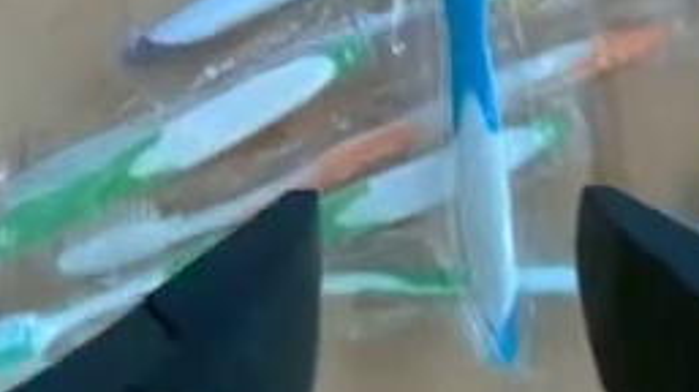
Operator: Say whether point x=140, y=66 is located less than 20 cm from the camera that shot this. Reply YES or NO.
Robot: NO
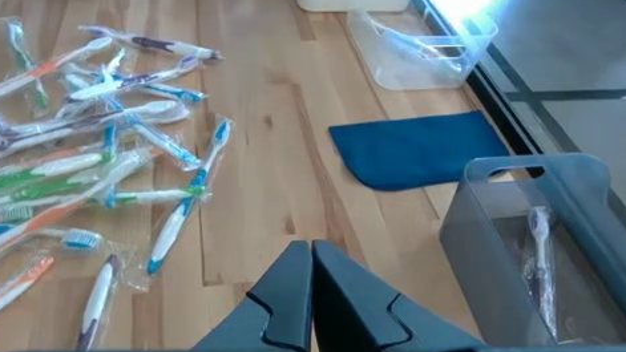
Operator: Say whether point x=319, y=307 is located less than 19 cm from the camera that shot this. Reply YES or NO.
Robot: YES
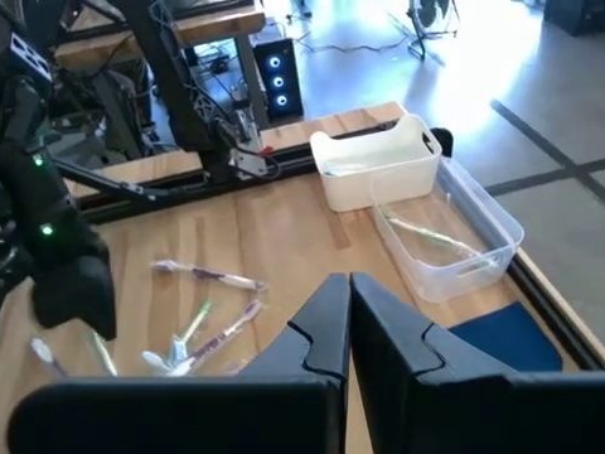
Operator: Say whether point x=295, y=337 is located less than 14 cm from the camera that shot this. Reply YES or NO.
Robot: YES
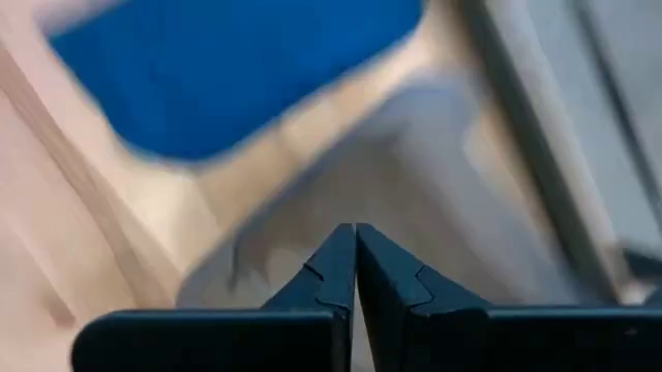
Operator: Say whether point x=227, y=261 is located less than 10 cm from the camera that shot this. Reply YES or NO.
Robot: NO
